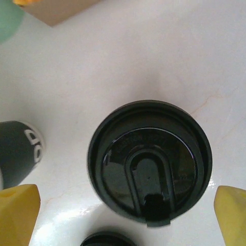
**What distance is there between pixel column 99, row 18 and the black lid at column 149, row 161, in millimetres? A rough figure will do.**
168

**Which of these two is further from the camera: the black lid at column 149, row 161, pixel column 33, row 84?**
pixel column 33, row 84

**How much distance separates the camera from pixel column 201, row 238, in millimetres? A rough figure will do.**
250

**Tell me the distance from the viewpoint to pixel column 232, row 60. [millimetres] A rough figure will do.**
207

**Estimate depth: pixel column 236, row 82. [millimetres] A rough figure will do.**
211

**Camera-wise, pixel column 58, row 103 or pixel column 173, row 152, which is closer?**
pixel column 173, row 152

